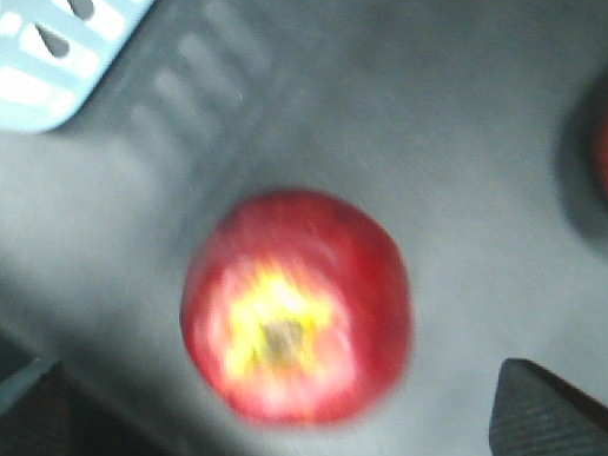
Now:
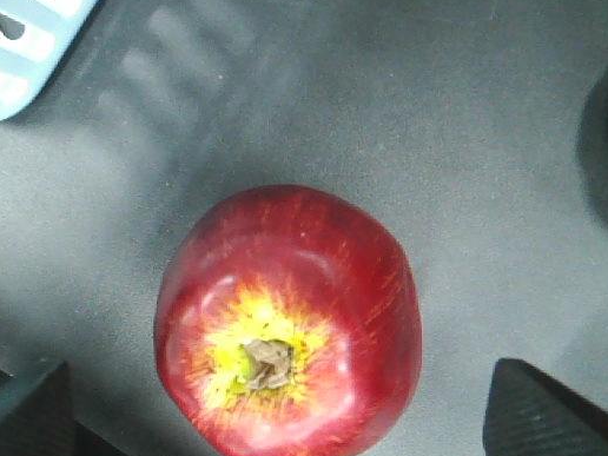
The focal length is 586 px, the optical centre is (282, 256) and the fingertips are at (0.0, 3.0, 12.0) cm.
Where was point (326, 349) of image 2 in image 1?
[332, 326]
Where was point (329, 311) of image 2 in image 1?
[335, 294]
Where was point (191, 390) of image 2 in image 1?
[214, 360]
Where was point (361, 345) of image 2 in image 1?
[361, 324]
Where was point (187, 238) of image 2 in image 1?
[211, 233]
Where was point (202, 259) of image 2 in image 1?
[226, 248]
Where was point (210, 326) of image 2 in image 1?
[233, 305]
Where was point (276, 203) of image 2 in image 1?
[289, 203]
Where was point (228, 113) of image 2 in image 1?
[246, 128]
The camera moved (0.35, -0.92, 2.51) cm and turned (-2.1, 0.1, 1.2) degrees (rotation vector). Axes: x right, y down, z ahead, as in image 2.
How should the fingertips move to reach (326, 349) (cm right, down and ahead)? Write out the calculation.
In image 1: (332, 326)
Lens distortion: small
Corrected for the turn = (332, 326) rotated by (2.1, -0.1, -1.2) degrees = (332, 303)
Disparity in y = 303 − 349 = -46 px
Pixels from centre = 303 − 256 = 47 px
Depth = (focal length × move down − pixels from centre × move ahead) ÷ disparity = (586 × (-0.92) − 47 × 2.51) ÷ (-46) = (-539.12 − 117.97) ÷ (-46) = -657.09 ÷ (-46) = 14.3 cm
Right of the camera = (x − centre x) × depth ÷ focal length = (326 − 282) × 14.3 ÷ 586 = 1.1 cm
Down from the camera = (y − centre y) × depth ÷ focal length = (349 − 256) × 14.3 ÷ 586 = 2.3 cm
Offset = (right, down, depth) − fingertips = (1.1, 2.3, 14.3) − (0.0, 3.0, 12.0) = (1.1, -0.7, 2.3) cm
Between the fingers? no
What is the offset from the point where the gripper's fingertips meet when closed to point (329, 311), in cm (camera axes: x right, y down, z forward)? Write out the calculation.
In image 1: (335, 294)
Lens distortion: small
Corrected for the turn = (335, 294) rotated by (2.1, -0.1, -1.2) degrees = (334, 271)
Disparity in y = 271 − 311 = -40 px
Pixels from centre = 271 − 256 = 15 px
Depth = (focal length × move down − pixels from centre × move ahead) ÷ disparity = (586 × (-0.92) − 15 × 2.51) ÷ (-40) = (-539.12 − 37.65) ÷ (-40) = -576.77 ÷ (-40) = 14.4 cm
Right of the camera = (x − centre x) × depth ÷ focal length = (329 − 282) × 14.4 ÷ 586 = 1.2 cm
Down from the camera = (y − centre y) × depth ÷ focal length = (311 − 256) × 14.4 ÷ 586 = 1.4 cm
Offset = (right, down, depth) − fingertips = (1.2, 1.4, 14.4) − (0.0, 3.0, 12.0) = (1.2, -1.6, 2.4) cm
Between the fingers? no
